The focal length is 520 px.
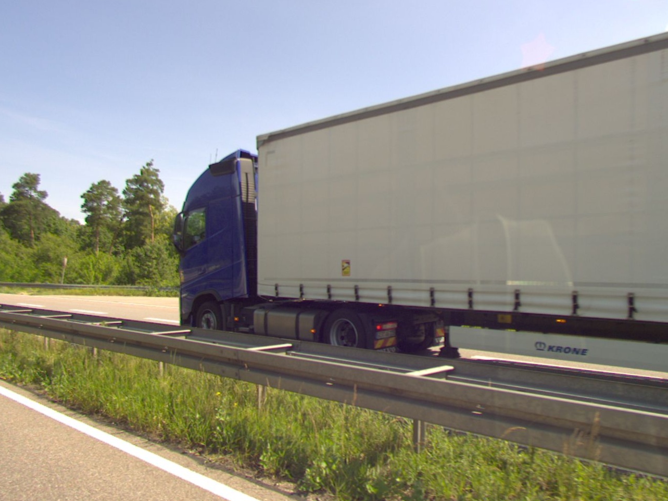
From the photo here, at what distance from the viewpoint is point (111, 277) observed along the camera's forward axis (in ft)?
129

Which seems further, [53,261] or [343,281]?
[53,261]

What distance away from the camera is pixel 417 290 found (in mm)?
7367

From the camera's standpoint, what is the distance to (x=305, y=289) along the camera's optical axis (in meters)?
8.98

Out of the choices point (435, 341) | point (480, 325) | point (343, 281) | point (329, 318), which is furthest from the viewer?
point (343, 281)

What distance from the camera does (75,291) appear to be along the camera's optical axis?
41.4m

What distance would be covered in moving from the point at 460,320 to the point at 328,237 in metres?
3.00

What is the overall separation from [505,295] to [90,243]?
279 ft

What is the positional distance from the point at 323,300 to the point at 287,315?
117 centimetres

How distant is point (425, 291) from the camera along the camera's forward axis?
23.8ft

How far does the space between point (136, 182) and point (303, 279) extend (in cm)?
7482

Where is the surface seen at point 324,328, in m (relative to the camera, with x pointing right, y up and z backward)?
(-0.16, -1.27, -8.67)

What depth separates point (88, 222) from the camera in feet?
258

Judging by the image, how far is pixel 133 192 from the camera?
7687cm

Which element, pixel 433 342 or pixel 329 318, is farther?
pixel 329 318

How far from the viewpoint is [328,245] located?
33.1 feet

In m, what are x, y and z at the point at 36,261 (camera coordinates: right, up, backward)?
(-38.76, -1.39, -70.06)

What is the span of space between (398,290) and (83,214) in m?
82.7

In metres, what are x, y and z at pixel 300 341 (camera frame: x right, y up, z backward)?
(-0.58, -1.57, -9.22)

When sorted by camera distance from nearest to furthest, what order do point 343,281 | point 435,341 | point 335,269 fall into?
1. point 435,341
2. point 335,269
3. point 343,281

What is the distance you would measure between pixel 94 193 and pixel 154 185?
1018 cm

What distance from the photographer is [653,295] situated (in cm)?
538

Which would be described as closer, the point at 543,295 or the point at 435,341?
the point at 543,295
